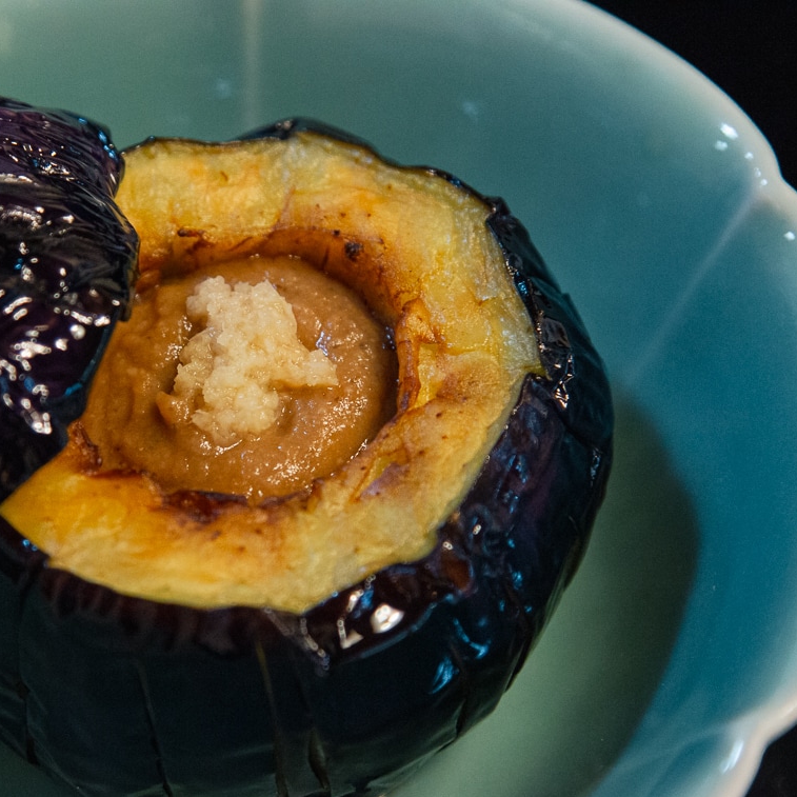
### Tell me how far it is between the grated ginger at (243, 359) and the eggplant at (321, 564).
2.9 cm

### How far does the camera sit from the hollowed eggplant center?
18.9 cm

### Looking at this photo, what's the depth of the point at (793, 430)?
21.0 cm

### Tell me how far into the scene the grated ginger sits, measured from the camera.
18.9 cm

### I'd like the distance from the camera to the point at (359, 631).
17.5 cm

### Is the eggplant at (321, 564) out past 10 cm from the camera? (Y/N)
Y

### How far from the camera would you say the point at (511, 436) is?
18.3 cm

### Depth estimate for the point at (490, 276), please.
20.0 cm

